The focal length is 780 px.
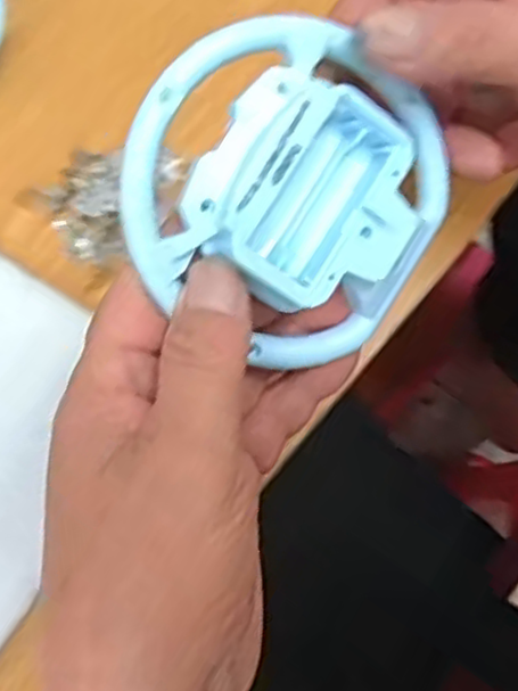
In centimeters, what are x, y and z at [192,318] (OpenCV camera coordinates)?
(-1.9, -0.8, 21.3)

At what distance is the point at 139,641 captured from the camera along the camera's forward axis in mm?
180

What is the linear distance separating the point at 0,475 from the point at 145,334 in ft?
0.357

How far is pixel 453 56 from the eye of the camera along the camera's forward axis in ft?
0.728

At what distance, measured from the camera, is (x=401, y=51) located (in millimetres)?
223

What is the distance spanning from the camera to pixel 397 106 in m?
0.243

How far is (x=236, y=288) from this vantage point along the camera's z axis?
0.219 m

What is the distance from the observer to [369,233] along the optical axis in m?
0.232

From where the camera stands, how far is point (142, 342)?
0.220 metres

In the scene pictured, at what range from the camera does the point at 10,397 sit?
29.8 centimetres

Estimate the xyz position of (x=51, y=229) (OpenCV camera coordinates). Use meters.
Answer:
(-0.089, -0.050, 0.320)

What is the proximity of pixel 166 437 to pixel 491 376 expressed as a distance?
750mm

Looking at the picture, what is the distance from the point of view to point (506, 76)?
0.736ft

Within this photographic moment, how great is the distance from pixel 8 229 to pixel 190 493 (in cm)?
17.9

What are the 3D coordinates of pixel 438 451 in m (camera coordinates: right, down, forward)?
(0.227, 0.131, 1.049)
